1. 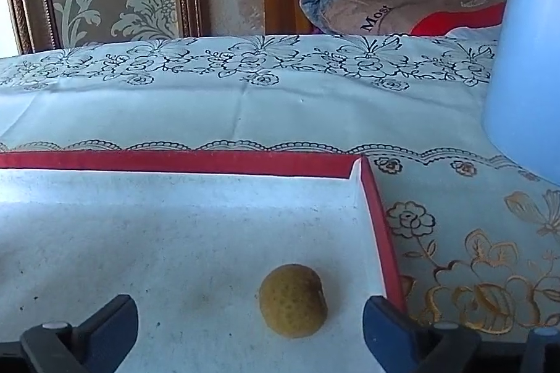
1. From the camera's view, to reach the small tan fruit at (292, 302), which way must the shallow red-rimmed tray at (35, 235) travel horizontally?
right
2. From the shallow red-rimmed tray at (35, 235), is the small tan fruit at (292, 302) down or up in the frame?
down
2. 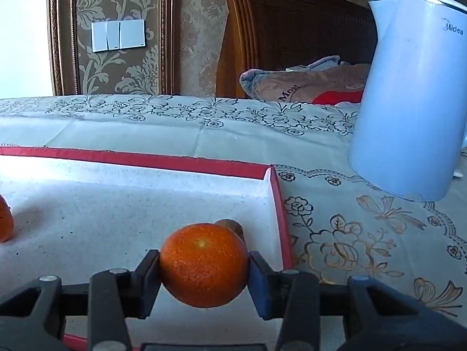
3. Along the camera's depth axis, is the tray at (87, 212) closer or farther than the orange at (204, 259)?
farther
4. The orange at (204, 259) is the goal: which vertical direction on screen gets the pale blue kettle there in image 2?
down
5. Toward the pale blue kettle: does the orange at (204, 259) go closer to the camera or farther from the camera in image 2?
farther
